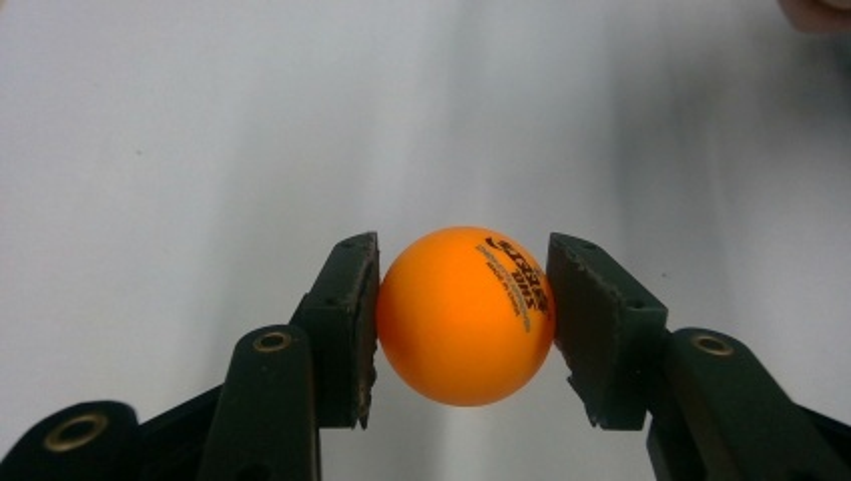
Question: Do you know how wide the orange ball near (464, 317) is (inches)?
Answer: Approx. 1.3 in.

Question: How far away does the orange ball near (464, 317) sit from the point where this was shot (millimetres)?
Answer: Approx. 73 mm.

